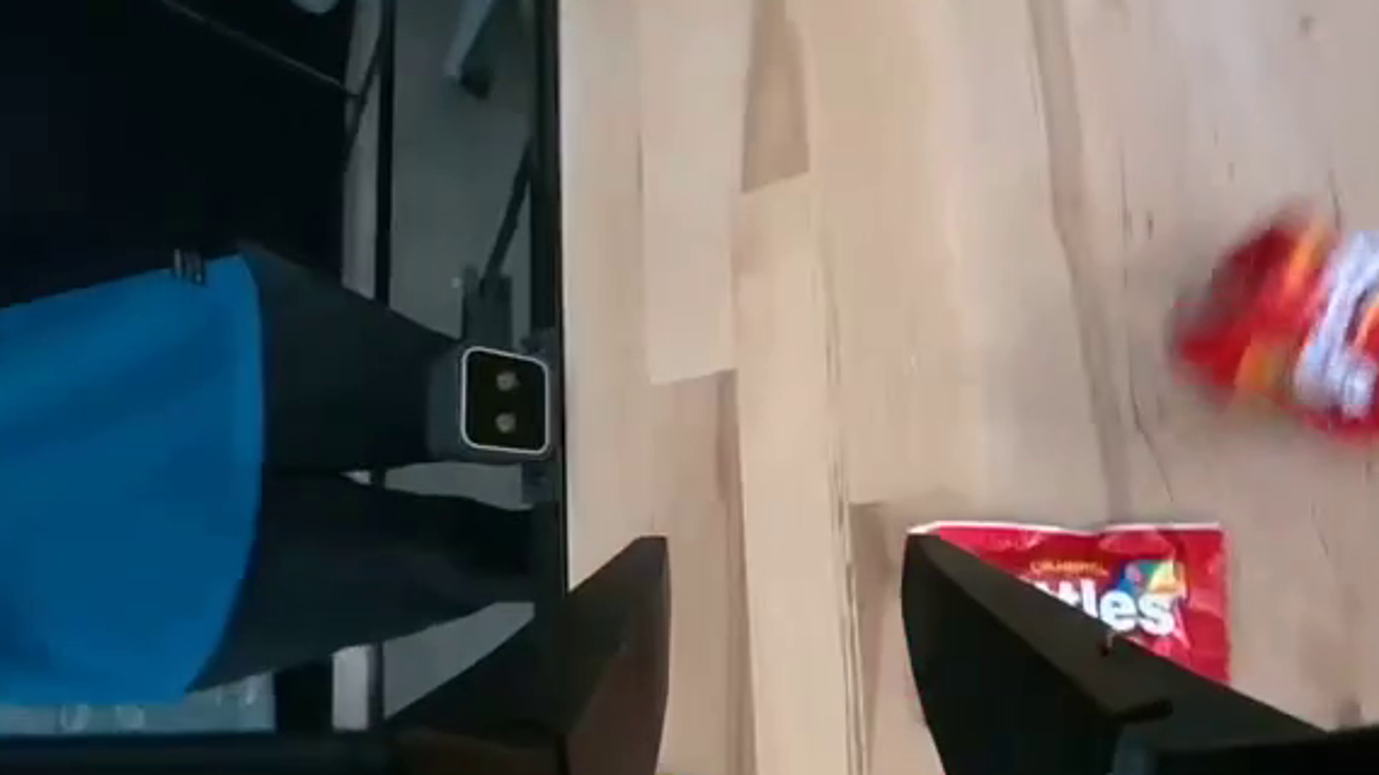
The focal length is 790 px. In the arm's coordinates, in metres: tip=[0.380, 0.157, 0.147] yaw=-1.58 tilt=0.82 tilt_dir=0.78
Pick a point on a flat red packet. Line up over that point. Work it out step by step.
Flat red packet: pixel (1125, 594)
Going straight down, the gripper lands at: (1071, 573)
Gap right in the picture ≈ 0.013 m
Gap up in the picture ≈ -0.006 m
Picture right, in the arm's axes = (cos(yaw), sin(yaw)) = (cos(-1.58), sin(-1.58)) = (-0.009, -1.000)
Picture up, in the arm's axes = (-sin(yaw), cos(yaw)) = (1.000, -0.009)
Move = gap right × picture right + gap up × picture up = 0.013 × (-0.009, -1.000) + (-0.006) × (1.000, -0.009) = (-0.006, -0.013) m
Target = tip + move = (0.380, 0.157) + (-0.006, -0.013) = (0.374, 0.144) m
Length of the move = √((-0.006)² + (-0.013)²) = 0.014 m
Lined up before the move (within 0.02 m)? 0.014 < 0.02, so yes
